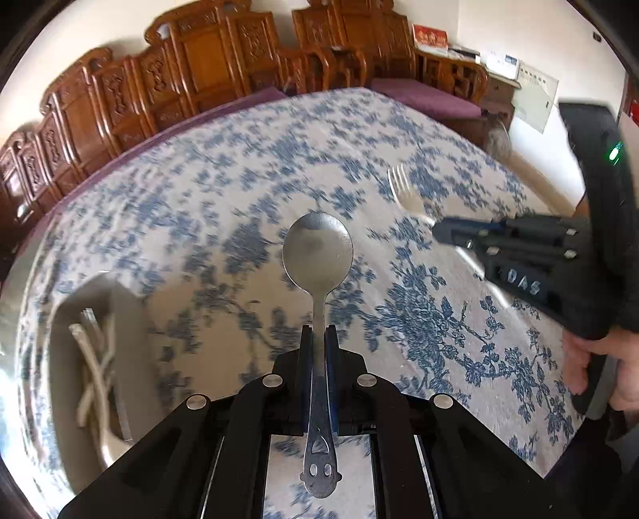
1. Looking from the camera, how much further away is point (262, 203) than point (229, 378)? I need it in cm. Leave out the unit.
10.5
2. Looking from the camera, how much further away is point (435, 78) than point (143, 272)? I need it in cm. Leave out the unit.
68.5
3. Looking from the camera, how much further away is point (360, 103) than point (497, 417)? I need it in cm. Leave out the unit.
33.4
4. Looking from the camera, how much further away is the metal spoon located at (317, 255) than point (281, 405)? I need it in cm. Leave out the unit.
7.6
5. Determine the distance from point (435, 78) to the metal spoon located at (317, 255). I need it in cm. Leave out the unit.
144.7
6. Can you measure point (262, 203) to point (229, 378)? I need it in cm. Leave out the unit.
19.1
